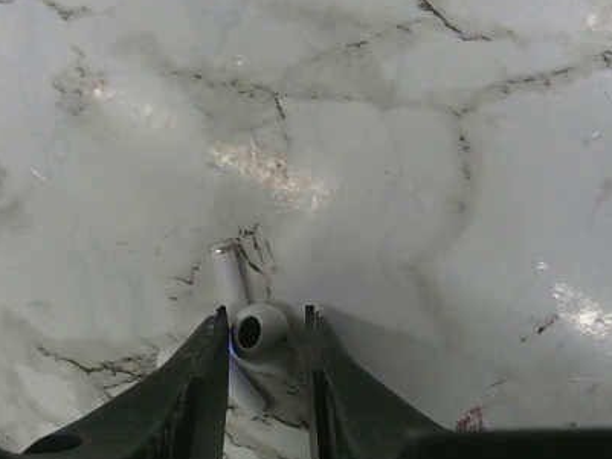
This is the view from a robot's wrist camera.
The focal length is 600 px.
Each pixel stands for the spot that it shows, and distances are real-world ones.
the spot at (484, 180)–the spot at (81, 249) distance = 11 cm
the spot at (115, 452) camera range = 7 cm
more remote of the spot at (3, 345) and the spot at (484, 180) = The spot at (3, 345)
farther from viewpoint the spot at (466, 20) vs the spot at (81, 249) = The spot at (81, 249)
which nearer the spot at (260, 400) vs the spot at (412, 194) = The spot at (412, 194)
direct distance the spot at (3, 345)–the spot at (260, 400) = 9 cm
